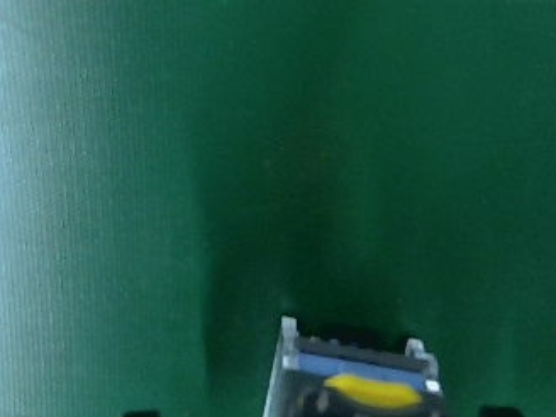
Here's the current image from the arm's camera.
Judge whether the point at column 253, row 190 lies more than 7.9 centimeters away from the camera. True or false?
true
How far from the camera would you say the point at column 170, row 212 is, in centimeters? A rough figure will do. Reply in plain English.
16 centimeters.
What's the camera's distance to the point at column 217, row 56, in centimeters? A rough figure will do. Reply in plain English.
I'd estimate 15 centimeters.
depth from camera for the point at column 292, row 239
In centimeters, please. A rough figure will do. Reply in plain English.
Approximately 16 centimeters.
